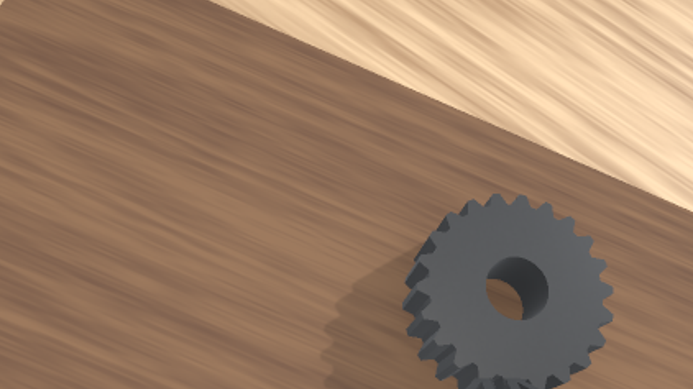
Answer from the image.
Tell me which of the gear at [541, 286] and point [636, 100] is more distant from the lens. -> Point [636, 100].
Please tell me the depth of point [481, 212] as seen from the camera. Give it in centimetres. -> 15.5 centimeters.
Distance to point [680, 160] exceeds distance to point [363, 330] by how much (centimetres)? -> 2.5 centimeters.
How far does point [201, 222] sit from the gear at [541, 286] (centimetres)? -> 7.1 centimeters.
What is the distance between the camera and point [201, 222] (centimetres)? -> 16.4 centimeters.
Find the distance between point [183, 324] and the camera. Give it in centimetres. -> 15.6 centimeters.
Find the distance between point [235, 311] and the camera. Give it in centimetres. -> 15.8 centimeters.
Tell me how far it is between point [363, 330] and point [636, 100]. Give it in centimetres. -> 9.0 centimeters.
